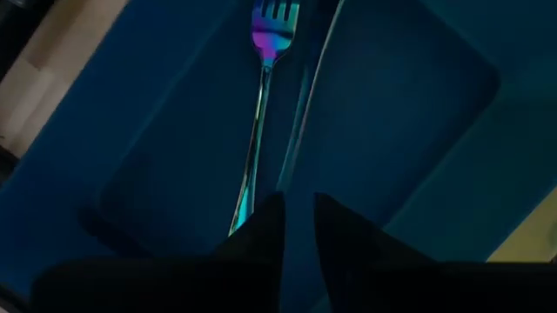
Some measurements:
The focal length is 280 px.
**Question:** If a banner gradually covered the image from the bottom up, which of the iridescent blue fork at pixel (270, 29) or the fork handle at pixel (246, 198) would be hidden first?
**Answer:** the fork handle

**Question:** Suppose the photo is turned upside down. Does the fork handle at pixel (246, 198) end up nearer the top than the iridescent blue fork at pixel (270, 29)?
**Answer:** yes

